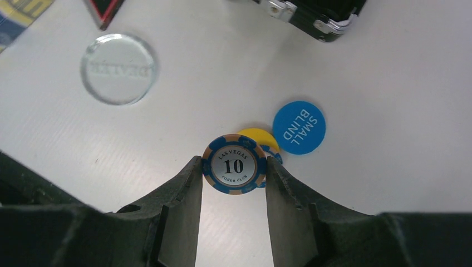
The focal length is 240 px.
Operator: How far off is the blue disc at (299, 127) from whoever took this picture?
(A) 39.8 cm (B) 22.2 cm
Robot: (B) 22.2 cm
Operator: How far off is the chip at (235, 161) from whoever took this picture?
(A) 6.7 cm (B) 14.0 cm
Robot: (B) 14.0 cm
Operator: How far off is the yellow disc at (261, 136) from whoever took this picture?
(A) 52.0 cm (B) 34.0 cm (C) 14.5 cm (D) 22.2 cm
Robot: (D) 22.2 cm
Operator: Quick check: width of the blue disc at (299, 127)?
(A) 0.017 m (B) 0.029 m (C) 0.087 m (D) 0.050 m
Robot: (D) 0.050 m
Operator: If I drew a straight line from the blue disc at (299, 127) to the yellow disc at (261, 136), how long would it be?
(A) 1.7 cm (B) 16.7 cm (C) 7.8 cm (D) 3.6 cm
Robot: (D) 3.6 cm
